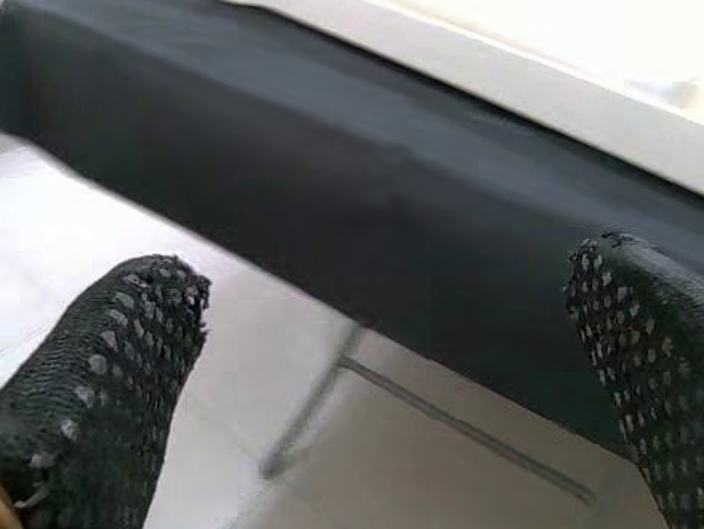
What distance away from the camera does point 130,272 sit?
0.085m

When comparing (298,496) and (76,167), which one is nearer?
(76,167)

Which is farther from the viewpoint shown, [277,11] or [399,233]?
[277,11]

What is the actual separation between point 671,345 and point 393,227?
0.236m

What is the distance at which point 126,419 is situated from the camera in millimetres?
71

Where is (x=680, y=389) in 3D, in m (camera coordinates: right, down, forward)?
(0.039, 0.015, 0.073)

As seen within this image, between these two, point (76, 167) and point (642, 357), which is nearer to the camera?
point (642, 357)

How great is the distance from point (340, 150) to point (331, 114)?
0.098 feet

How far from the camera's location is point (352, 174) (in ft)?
1.047

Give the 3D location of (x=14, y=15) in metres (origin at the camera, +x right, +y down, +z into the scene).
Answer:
(-0.247, -0.181, 0.432)

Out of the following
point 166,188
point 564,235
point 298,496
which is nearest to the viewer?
point 564,235

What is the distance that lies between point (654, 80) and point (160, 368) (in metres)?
0.306

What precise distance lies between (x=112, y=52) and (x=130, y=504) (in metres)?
0.390

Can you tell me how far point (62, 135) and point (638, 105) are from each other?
0.372 meters

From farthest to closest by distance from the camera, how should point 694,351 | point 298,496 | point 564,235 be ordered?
point 298,496
point 564,235
point 694,351

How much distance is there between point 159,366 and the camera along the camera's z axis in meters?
0.082

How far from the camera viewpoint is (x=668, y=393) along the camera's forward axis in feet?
0.248

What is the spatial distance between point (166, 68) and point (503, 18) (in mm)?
213

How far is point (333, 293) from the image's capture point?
0.338 metres

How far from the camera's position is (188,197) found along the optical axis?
380 mm

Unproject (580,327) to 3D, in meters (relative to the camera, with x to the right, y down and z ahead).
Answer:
(0.037, 0.010, 0.100)

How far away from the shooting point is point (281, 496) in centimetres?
88.8

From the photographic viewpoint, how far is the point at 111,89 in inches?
15.54
